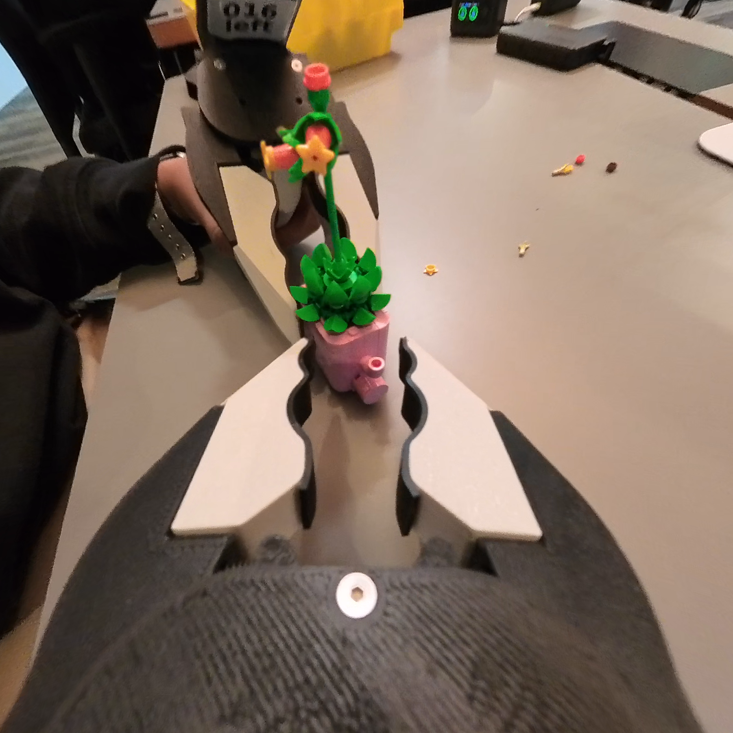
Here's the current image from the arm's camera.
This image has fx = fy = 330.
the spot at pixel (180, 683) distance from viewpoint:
4 centimetres
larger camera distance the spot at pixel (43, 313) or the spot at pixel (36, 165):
The spot at pixel (36, 165)
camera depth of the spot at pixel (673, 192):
27 centimetres
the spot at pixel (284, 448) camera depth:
8 centimetres
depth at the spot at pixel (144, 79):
86 centimetres
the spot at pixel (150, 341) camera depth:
24 centimetres
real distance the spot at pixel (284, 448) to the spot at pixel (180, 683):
4 centimetres
